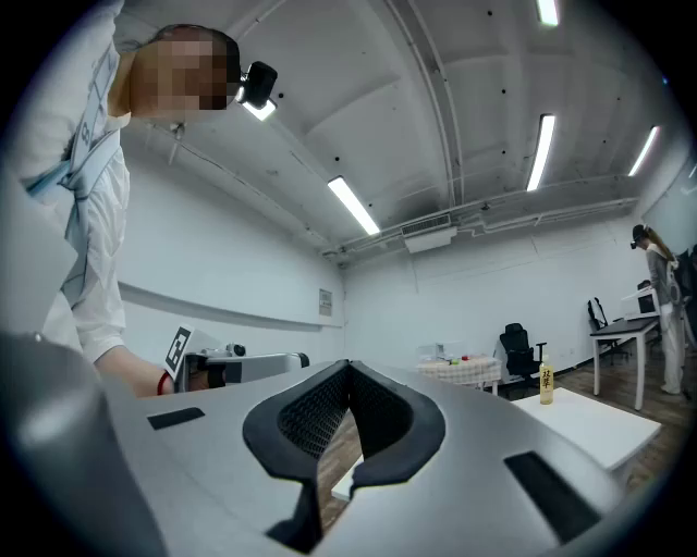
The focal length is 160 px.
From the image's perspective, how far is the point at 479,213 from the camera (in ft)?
8.06

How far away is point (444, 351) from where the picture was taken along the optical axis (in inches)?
81.85

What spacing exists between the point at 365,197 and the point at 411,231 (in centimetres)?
101.9

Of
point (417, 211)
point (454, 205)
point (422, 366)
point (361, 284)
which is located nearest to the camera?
point (422, 366)

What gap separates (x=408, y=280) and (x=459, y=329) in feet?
4.70

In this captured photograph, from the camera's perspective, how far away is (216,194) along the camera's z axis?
1832 mm

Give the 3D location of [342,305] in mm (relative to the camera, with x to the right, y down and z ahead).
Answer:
(-156, 637, 4027)

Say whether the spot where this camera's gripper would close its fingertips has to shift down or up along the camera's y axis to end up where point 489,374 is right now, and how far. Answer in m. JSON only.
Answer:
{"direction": "down", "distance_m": 1.024}

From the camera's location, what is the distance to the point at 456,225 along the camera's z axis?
2.66m

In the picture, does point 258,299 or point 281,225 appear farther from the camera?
point 281,225

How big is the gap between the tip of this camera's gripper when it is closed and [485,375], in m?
2.26

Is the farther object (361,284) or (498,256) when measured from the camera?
(361,284)

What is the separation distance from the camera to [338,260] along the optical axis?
162.39 inches

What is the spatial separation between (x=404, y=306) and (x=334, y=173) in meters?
2.81

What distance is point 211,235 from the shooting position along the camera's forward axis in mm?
1759

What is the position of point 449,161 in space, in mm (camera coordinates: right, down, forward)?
(1445, -1702, 1843)

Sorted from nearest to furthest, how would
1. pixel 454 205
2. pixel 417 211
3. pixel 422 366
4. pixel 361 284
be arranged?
1. pixel 422 366
2. pixel 454 205
3. pixel 417 211
4. pixel 361 284

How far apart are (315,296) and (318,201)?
180.9cm

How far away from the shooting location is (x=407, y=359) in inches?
118.60

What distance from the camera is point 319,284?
11.344 feet

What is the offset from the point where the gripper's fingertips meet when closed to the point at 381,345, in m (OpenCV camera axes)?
(0.715, 1.367, 3.248)

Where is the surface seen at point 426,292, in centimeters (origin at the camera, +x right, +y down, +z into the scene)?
(161.4, 26.2, 322.4)

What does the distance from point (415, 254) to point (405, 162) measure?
2.01m

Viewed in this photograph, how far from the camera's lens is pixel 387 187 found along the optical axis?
253.2cm

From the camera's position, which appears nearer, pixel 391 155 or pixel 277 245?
pixel 391 155

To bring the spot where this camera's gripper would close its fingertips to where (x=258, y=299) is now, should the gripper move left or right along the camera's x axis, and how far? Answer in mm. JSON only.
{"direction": "left", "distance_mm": 1316}

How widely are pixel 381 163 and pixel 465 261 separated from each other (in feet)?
8.18
